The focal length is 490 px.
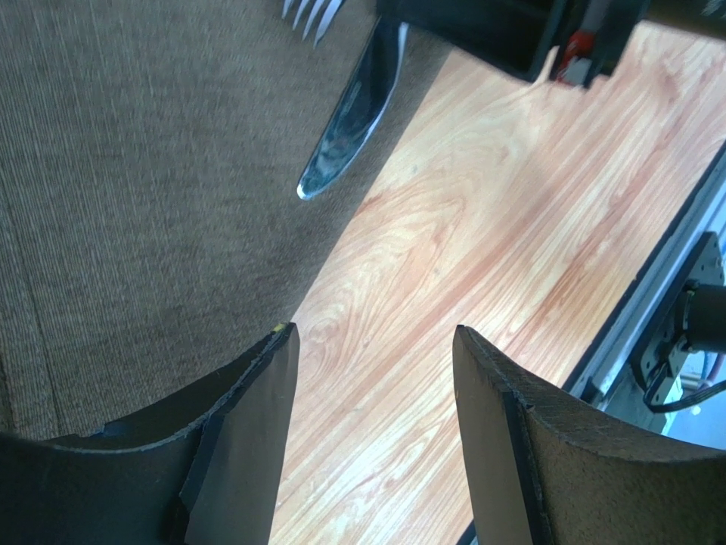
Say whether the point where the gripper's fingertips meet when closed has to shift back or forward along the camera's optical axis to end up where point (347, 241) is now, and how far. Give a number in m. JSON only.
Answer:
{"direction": "forward", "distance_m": 0.078}

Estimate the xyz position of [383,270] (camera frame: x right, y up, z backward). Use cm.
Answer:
(1.0, 0.1, -24.1)

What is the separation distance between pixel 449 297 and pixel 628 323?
22.2 cm

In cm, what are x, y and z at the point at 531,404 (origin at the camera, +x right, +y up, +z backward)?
(3.0, -2.3, -8.6)

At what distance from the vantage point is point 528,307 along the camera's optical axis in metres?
0.316

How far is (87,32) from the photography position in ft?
0.518

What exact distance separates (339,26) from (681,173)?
1.292 feet

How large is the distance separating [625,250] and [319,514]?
31.5 cm

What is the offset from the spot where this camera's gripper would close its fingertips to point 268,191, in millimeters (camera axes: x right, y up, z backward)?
(-42, 53, -50)

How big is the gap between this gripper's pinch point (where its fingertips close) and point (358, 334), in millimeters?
85

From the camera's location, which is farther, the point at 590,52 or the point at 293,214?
the point at 293,214

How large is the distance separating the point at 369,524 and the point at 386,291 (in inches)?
4.63

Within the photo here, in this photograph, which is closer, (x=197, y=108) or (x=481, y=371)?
(x=481, y=371)

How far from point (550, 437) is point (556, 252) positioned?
0.285m

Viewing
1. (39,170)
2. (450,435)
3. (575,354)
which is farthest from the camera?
(575,354)

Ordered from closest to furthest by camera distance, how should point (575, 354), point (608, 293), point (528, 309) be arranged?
point (528, 309) < point (575, 354) < point (608, 293)

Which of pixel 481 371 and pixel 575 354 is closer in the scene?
pixel 481 371

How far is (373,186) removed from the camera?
0.233 metres

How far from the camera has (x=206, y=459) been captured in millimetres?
72

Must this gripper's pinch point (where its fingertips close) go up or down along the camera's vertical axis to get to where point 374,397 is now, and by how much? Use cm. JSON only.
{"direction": "down", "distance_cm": 4.1}

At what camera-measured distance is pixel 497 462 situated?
0.308 feet

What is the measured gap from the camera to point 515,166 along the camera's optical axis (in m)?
0.299

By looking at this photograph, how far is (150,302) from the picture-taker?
17.3 centimetres

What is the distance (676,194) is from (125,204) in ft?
1.547

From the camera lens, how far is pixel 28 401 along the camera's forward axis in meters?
0.151

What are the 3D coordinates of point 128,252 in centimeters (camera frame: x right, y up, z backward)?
(-7.9, 0.7, -16.8)

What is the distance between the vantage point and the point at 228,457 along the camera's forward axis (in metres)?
0.082
